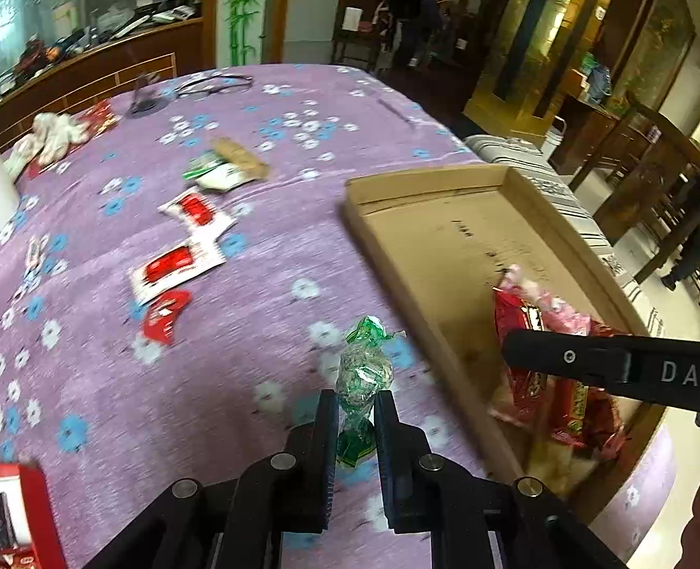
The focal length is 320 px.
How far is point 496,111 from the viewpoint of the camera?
1740 millimetres

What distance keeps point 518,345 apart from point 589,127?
2.739m

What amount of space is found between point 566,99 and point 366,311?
2656 millimetres

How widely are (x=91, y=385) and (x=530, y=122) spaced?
7.712ft

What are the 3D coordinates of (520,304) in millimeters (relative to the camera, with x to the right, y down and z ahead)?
(87, 9, 148)

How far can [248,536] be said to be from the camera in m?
0.047

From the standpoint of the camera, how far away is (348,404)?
0.117 metres

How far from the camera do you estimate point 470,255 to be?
0.270m

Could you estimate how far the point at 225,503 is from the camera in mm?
61

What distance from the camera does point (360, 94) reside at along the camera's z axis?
48.3cm

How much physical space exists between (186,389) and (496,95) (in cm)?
227.6

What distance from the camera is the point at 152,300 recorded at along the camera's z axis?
204 mm

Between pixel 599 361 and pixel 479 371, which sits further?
pixel 479 371

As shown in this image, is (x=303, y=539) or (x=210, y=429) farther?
(x=210, y=429)

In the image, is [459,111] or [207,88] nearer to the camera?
[207,88]

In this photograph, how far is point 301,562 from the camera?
123mm

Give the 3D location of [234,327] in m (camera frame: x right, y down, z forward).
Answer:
(-0.078, 0.028, 0.205)

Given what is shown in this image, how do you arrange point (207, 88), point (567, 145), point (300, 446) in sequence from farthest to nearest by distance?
point (567, 145)
point (207, 88)
point (300, 446)

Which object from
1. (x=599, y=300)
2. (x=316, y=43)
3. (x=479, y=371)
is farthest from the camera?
(x=316, y=43)

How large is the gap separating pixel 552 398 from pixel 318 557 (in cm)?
18.3

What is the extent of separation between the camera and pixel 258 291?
8.85 inches

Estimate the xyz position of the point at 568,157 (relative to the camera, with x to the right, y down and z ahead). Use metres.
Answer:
(1.758, -1.086, 2.034)

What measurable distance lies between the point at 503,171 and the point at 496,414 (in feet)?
0.884
